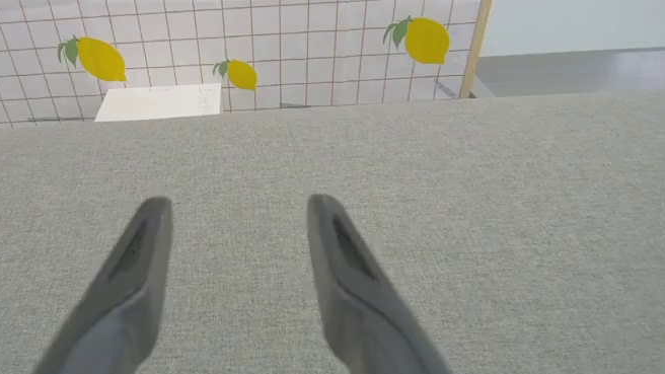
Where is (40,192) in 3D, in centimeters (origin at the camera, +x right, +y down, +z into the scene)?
(-20.9, 0.4, 32.1)

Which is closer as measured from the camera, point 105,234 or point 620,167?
point 105,234

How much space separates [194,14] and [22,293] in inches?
26.70

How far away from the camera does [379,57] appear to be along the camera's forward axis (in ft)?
3.07

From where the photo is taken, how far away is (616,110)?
0.46m

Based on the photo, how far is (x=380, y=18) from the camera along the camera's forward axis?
891 mm

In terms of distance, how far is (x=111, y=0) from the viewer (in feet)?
2.54

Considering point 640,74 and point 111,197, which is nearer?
point 111,197

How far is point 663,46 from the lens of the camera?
1245 mm

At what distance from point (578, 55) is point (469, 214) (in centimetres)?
104.7

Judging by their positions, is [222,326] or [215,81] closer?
[222,326]

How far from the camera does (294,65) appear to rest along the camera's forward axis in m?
0.92

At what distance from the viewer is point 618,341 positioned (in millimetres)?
262

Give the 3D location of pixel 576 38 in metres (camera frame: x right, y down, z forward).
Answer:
(0.511, -0.322, 1.189)

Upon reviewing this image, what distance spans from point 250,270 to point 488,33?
1.01 m

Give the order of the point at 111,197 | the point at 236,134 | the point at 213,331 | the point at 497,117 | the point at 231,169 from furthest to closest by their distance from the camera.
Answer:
the point at 497,117 → the point at 236,134 → the point at 231,169 → the point at 111,197 → the point at 213,331

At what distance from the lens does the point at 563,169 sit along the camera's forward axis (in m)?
0.37

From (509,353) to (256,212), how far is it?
15.4 centimetres

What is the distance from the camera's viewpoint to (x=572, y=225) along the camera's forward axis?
32.4cm

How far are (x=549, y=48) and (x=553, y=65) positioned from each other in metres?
0.05

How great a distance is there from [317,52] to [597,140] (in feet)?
1.93

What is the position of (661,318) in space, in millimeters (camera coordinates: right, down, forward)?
(156, 64, 276)

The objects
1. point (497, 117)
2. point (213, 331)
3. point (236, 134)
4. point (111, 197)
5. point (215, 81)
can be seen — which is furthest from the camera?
point (215, 81)
